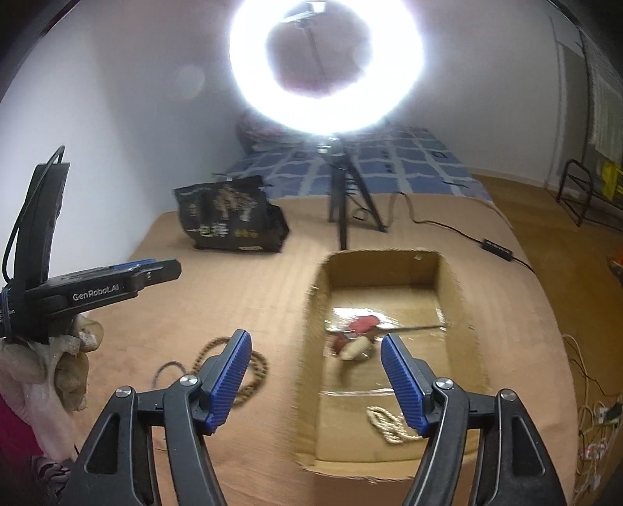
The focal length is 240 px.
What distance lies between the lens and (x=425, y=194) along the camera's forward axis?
1.745 ft

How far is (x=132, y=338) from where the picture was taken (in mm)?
333

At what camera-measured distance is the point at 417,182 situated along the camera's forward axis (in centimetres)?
60.4

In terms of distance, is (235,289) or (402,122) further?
(402,122)

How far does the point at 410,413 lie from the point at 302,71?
0.386m

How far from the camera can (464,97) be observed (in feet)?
3.224

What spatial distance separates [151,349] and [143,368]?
3.7 cm

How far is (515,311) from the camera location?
262mm

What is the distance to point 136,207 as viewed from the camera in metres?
0.559

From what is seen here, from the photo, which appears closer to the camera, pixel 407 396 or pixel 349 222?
pixel 407 396

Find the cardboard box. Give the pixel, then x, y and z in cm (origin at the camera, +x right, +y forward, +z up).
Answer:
[384, 262], at (9.5, 31.5, 1.0)

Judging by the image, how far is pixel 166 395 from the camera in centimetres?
6.2

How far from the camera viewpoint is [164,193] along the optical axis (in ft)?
2.176

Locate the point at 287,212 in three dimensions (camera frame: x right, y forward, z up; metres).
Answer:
(-0.060, 0.549, 0.137)

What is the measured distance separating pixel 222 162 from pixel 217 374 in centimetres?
108.8

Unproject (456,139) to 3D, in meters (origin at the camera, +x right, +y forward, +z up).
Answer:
(0.950, 1.208, 0.874)

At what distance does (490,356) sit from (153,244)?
2.524 ft

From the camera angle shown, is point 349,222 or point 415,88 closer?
point 349,222
